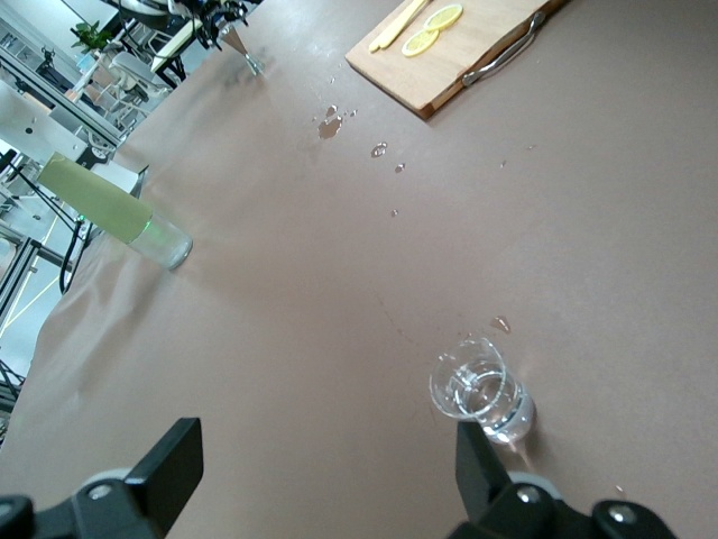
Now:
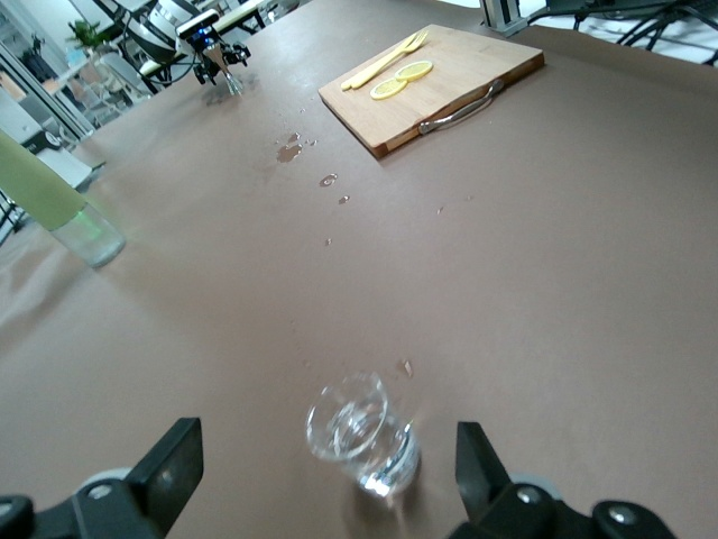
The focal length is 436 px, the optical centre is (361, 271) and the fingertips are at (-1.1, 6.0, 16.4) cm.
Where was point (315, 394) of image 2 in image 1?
[420, 360]
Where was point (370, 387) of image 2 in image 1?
[482, 350]
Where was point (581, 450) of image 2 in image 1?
[696, 382]
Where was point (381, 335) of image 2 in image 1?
[471, 296]
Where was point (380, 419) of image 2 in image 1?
[500, 378]
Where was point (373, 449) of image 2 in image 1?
[497, 404]
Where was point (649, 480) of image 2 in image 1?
out of view
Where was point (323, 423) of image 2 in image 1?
[443, 386]
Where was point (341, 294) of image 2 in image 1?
[421, 263]
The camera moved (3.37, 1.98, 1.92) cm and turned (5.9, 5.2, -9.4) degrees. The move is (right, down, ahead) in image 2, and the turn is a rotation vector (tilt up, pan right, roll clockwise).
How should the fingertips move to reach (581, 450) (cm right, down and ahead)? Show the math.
Match in image 1: (696, 382)
Lens distortion: small
Without the rotation = (696, 382) rotated by (-5.9, -5.2, 9.4) degrees = (623, 472)
Shift in x = 623 - 581 = 42 px
Pixels from centre = 623 - 361 = 262 px
Depth = (focal length * move right - pixels from centre * move ahead) / shift = (436 * 3.37 - 262 * 1.92) / 42 = (1469.32 - 503.04) / 42 = 966.28 / 42 = 23.0 cm
Right of the camera ~ 11.8 cm
Down from the camera ~ 9.6 cm
From the fingertips = (right, down, depth) - fingertips = (11.8, 9.6, 23.0) - (-1.1, 6.0, 16.4) = (12.9, 3.6, 6.6) cm
Between the fingers? no
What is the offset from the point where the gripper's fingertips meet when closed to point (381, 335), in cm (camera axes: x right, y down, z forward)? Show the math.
Match in image 1: (471, 296)
Lens distortion: small
Without the rotation = (471, 296) rotated by (-5.9, -5.2, 9.4) degrees = (422, 355)
Shift in x = 422 - 381 = 41 px
Pixels from centre = 422 - 361 = 61 px
Depth = (focal length * move right - pixels from centre * move ahead) / shift = (436 * 3.37 - 61 * 1.92) / 41 = (1469.32 - 117.12) / 41 = 1352.2 / 41 = 33.0 cm
Right of the camera = (x - centre x) * depth / focal length = (381 - 361) * 33.0 / 436 = 1.5 cm
Down from the camera = (y - centre y) * depth / focal length = (335 - 271) * 33.0 / 436 = 4.8 cm
From the fingertips = (right, down, depth) - fingertips = (1.5, 4.8, 33.0) - (-1.1, 6.0, 16.4) = (2.6, -1.2, 16.6) cm
Between the fingers? no
